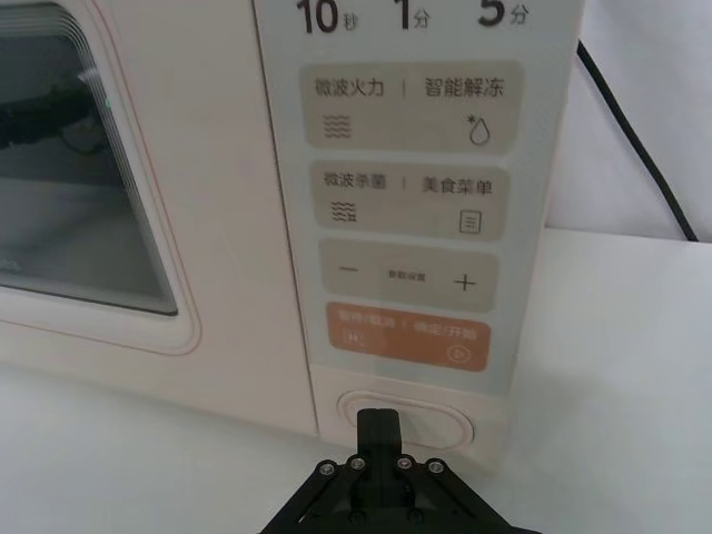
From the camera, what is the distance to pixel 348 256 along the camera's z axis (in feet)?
0.48

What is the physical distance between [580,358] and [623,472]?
0.252 feet

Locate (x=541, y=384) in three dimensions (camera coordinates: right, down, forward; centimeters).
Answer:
(10.4, 6.4, 25.1)

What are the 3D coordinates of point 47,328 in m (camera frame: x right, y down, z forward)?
(-0.167, 0.029, 0.232)

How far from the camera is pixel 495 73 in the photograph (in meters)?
0.10

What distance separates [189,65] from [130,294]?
0.389ft

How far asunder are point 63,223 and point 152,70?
0.10 metres

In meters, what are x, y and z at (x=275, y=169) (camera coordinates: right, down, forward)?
(-0.027, -0.033, 0.138)

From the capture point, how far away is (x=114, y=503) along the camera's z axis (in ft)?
0.67

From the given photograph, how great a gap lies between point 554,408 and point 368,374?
0.406 ft

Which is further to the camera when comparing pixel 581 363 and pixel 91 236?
pixel 581 363

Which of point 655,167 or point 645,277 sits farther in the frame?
point 655,167

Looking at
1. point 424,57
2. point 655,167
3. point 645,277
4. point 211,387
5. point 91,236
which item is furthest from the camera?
point 655,167

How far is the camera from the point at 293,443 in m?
0.22

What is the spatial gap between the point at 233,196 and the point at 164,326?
0.09 meters

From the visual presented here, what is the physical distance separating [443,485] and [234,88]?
0.14 meters

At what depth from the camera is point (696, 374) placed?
0.817 ft

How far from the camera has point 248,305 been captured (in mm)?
174

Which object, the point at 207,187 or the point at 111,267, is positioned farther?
the point at 111,267

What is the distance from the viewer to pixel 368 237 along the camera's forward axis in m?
0.14

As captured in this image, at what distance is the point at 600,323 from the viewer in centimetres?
29.3

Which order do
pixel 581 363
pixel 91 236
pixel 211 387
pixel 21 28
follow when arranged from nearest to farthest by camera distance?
pixel 21 28 → pixel 91 236 → pixel 211 387 → pixel 581 363

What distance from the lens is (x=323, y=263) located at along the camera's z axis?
5.95 inches
